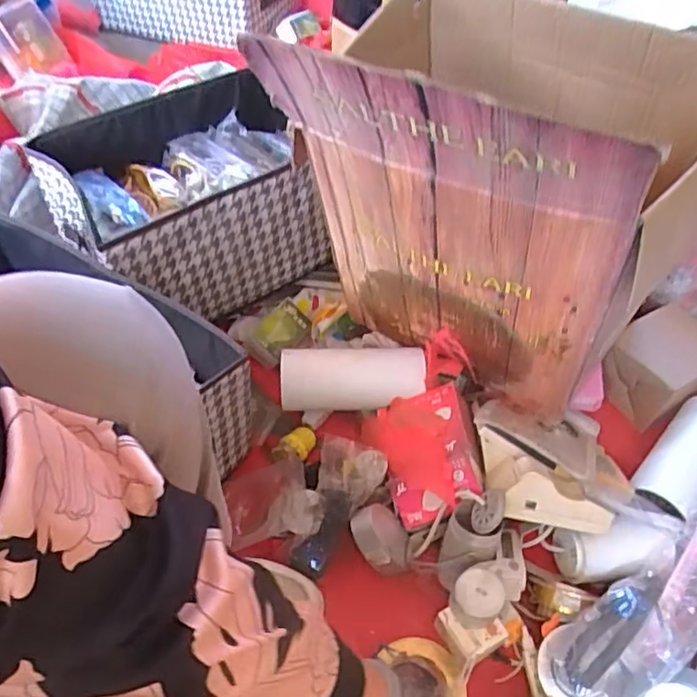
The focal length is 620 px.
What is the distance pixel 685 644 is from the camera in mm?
584

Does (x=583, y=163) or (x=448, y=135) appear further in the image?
(x=448, y=135)

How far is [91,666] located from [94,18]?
69.00 inches

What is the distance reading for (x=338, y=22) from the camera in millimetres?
1049

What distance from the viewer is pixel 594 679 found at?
0.577 meters

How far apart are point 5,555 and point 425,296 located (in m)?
0.504

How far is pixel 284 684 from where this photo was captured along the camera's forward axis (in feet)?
1.118

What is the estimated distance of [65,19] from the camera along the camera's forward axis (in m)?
1.629

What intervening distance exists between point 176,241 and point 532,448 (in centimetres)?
46.8

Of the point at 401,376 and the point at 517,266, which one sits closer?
the point at 517,266

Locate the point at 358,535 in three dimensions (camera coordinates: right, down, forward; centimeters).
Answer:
(1.1, 20.4, 67.1)

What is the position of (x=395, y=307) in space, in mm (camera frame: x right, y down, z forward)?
(55, -47, 732)

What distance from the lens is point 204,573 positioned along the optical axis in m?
0.310

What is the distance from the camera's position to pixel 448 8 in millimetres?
615

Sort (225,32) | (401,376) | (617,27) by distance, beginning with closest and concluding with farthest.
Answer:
(617,27) < (401,376) < (225,32)

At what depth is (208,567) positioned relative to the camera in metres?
0.312

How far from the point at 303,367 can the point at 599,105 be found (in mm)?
437

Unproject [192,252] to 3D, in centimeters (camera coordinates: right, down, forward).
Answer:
(-18.9, -11.5, 76.3)

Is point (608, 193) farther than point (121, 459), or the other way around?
point (608, 193)

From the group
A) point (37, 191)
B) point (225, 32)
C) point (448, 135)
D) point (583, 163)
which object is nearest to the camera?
point (583, 163)

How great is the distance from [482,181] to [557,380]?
287 mm

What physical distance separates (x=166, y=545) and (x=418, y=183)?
0.347 meters

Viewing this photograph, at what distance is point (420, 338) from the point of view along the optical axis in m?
0.764
